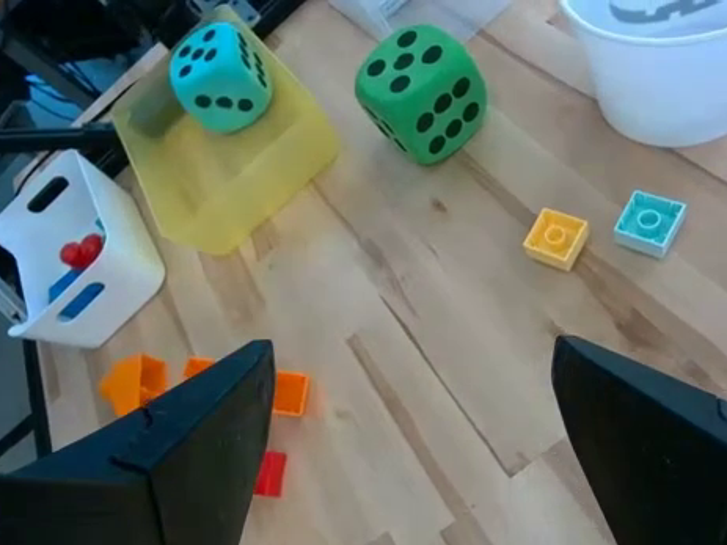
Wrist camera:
1. If both were equally far from the lens, would the teal die near (219, 79) block less of the view behind it than the yellow block near (558, 236)?
no
2. Keeping the teal die near (219, 79) visible while masking the yellow block near (558, 236), from which side of the image should a card slide in: right or left?
right
3. Does nudging the orange block near (135, 382) toward the left edge of the picture mean closing in on the yellow block near (558, 236) sideways?
no
4. First claim: the yellow block near (558, 236) is closer to the camera than the teal die near (219, 79). Second claim: the teal die near (219, 79) is closer to the camera than the yellow block near (558, 236). Which should be rejected, the first claim or the second claim?
the second claim
5. If you average the pixel positions of the green die near (418, 85) and the orange block near (135, 382), is the result to the left or right of the green die near (418, 85)?
left
6. Going by the picture, should the teal die near (219, 79) be shifted right or left to make it more off-centre?
left
